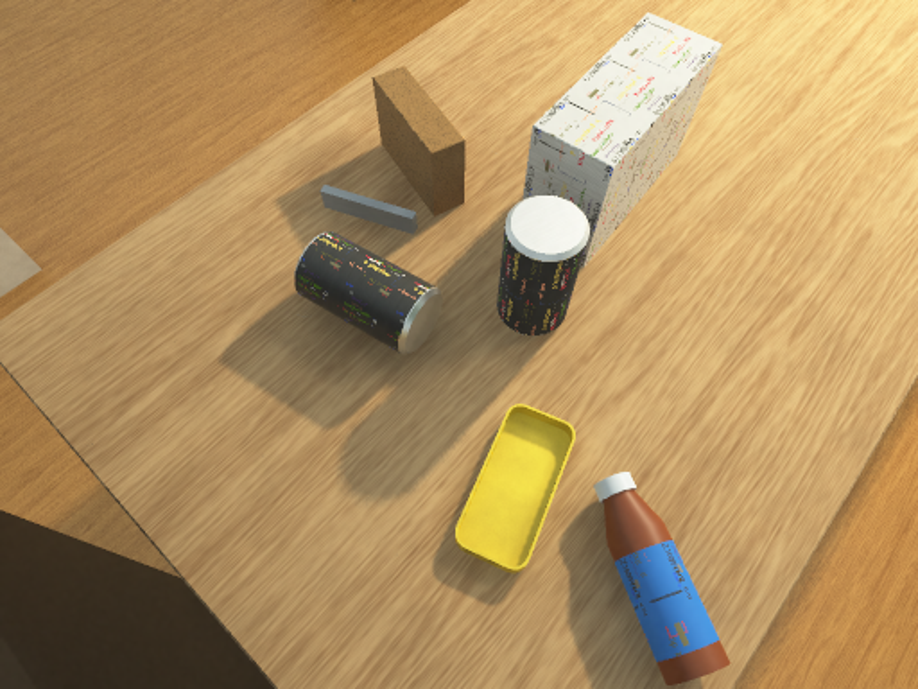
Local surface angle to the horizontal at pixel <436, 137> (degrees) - 0 degrees
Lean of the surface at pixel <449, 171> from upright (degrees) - 0 degrees
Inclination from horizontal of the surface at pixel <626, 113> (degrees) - 0 degrees
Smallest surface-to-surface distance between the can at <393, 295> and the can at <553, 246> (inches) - 2.0 in
